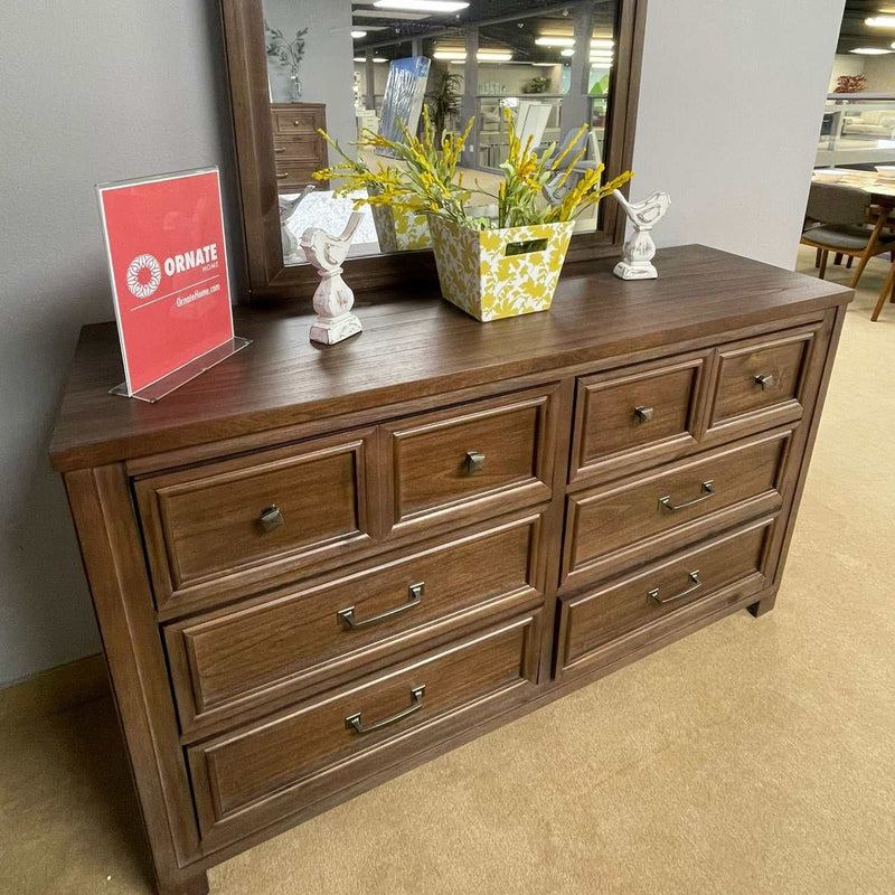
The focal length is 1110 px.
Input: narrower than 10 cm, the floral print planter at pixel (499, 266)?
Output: No.
